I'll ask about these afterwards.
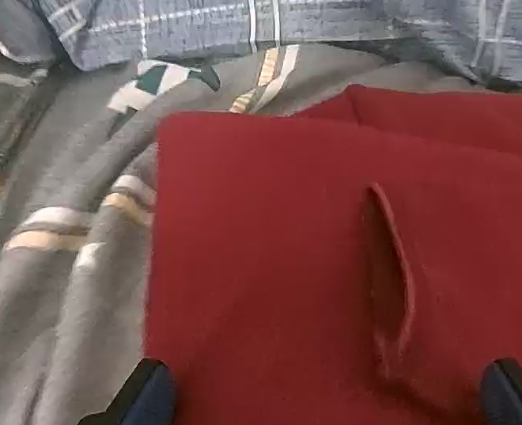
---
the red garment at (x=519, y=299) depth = 127 mm
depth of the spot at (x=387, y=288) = 129 mm
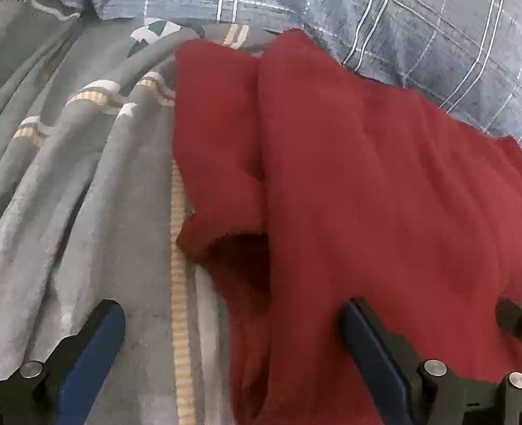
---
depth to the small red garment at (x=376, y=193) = 144 mm
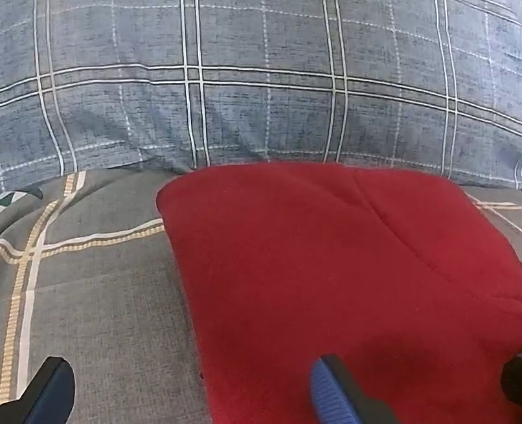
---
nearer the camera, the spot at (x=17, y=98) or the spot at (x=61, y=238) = The spot at (x=61, y=238)
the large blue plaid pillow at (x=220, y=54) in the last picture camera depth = 376 mm
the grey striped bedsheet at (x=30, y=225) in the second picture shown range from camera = 106 mm
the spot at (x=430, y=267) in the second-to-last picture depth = 142 mm
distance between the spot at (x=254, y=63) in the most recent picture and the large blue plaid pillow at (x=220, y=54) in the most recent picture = 35 mm
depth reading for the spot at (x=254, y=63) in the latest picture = 385 mm
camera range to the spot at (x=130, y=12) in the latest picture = 348 mm
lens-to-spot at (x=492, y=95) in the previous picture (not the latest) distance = 312 mm
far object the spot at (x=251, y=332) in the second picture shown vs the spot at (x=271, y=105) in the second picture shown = The spot at (x=271, y=105) in the second picture shown
